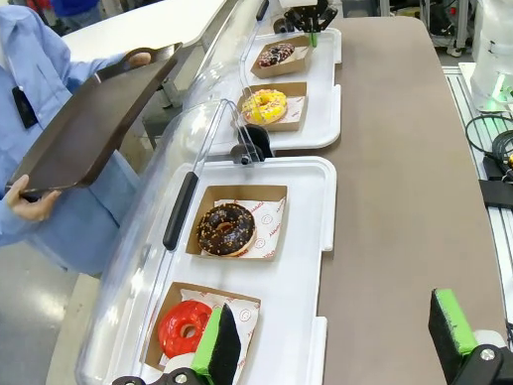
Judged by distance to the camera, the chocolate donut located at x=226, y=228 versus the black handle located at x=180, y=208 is farther.
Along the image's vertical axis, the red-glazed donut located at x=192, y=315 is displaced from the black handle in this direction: down.
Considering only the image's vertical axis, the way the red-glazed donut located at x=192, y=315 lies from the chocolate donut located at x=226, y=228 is down.
